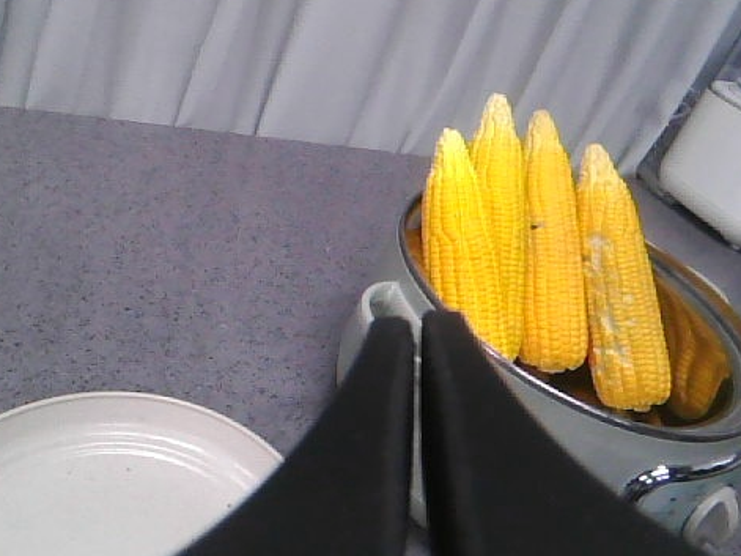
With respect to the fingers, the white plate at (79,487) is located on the left.
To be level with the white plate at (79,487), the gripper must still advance 8.0 inches.
